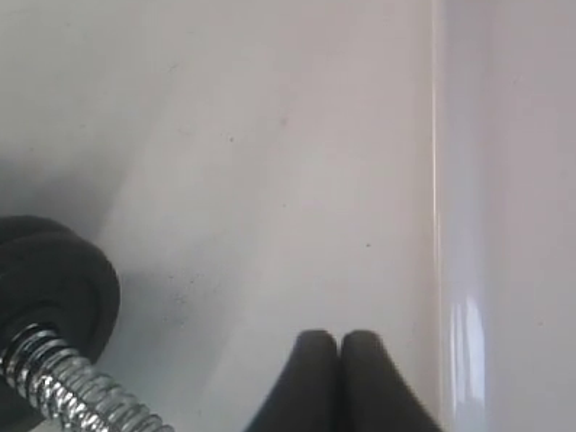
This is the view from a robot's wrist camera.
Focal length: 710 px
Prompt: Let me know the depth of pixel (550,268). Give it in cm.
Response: 28.5

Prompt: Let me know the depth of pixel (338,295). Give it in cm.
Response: 30.5

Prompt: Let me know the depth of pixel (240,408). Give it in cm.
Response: 30.0

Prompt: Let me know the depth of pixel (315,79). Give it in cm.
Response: 34.9

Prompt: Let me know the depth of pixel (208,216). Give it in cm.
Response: 33.6

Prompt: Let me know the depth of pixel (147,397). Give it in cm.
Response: 31.1

